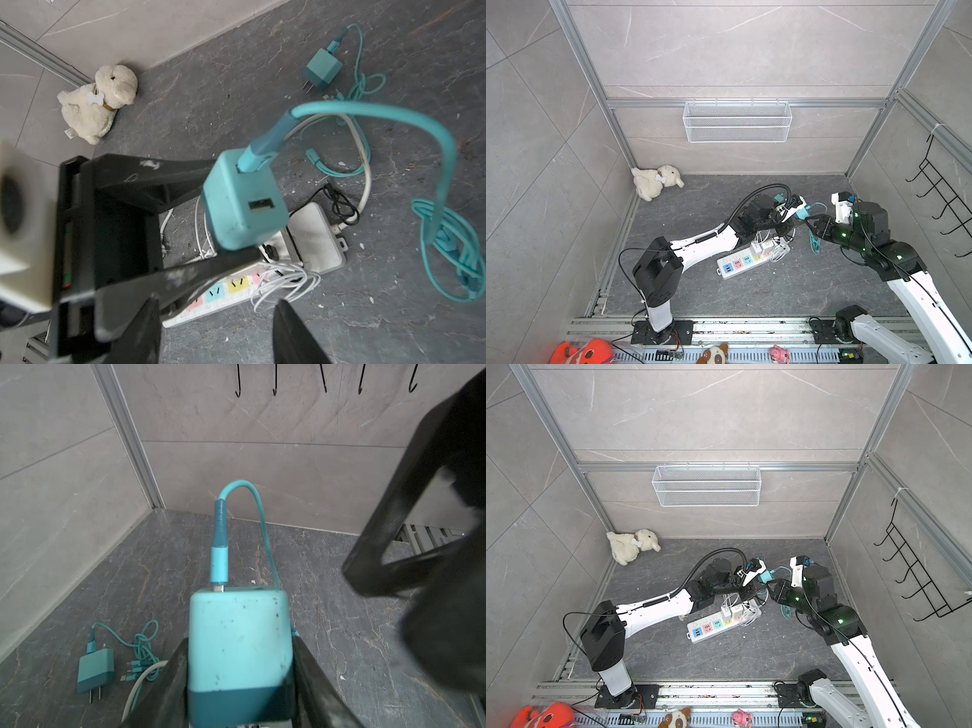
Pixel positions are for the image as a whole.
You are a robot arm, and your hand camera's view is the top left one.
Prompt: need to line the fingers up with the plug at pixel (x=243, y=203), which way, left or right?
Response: right

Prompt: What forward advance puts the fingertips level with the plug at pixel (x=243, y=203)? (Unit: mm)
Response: approximately 32 millimeters

